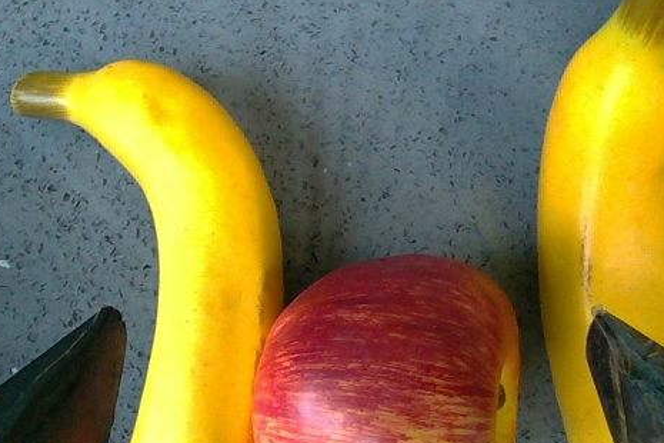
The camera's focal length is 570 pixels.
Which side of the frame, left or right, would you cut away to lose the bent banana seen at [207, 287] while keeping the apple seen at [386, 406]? left
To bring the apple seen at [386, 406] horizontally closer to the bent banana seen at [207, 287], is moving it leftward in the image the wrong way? no
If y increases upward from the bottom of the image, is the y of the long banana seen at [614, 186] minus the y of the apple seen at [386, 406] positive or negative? positive
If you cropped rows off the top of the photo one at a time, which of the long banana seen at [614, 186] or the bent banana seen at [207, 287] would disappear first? the long banana
